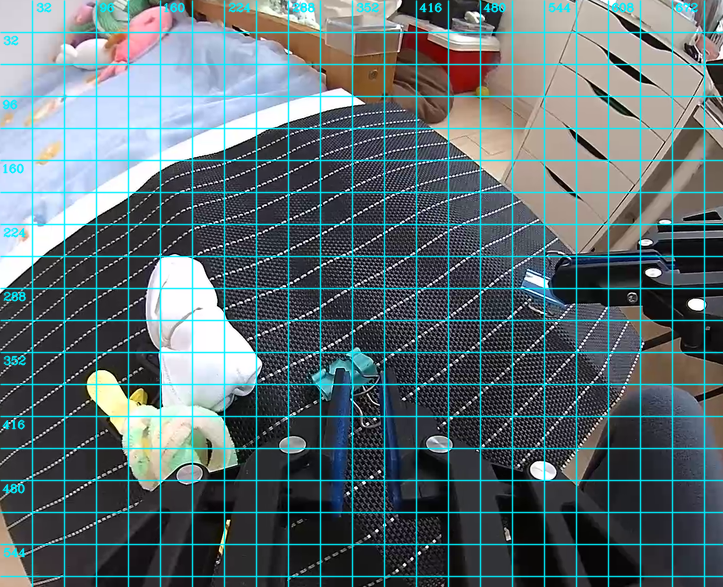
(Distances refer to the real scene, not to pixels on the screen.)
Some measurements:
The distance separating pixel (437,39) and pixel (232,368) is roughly 57 inches.
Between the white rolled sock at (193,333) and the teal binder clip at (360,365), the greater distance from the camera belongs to the teal binder clip.
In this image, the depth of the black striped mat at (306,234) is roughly 7 inches.
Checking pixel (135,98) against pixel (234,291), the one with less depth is pixel (234,291).
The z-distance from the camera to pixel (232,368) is 5 inches.
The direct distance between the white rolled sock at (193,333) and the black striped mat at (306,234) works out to 4 inches.
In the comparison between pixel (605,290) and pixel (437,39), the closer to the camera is pixel (605,290).
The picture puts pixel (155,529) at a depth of 2 inches.
